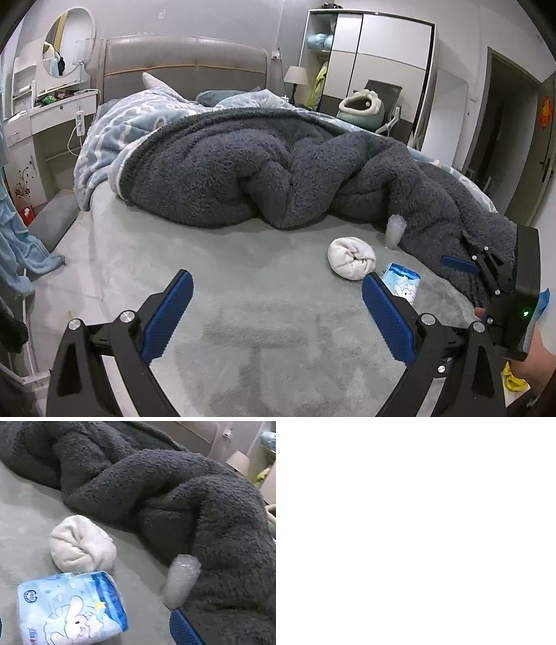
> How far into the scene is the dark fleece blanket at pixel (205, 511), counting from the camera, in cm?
21.9cm.
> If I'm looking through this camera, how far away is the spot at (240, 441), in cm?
205.9cm.
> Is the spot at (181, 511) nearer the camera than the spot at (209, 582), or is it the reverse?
The spot at (209, 582).
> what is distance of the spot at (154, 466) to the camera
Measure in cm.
26.9cm.
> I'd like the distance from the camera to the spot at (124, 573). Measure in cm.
24.0cm.
